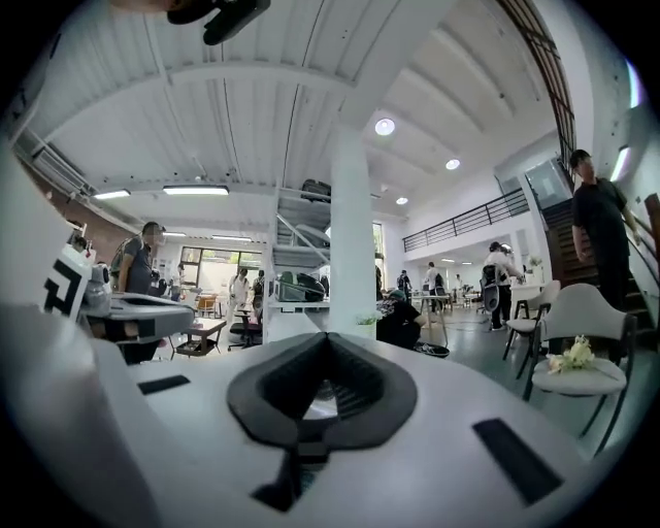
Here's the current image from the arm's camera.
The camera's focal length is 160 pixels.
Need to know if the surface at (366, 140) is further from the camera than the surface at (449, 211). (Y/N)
N
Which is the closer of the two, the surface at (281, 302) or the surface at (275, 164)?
The surface at (281, 302)
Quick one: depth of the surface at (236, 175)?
Approx. 221 cm
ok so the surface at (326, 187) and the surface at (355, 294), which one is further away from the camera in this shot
The surface at (326, 187)
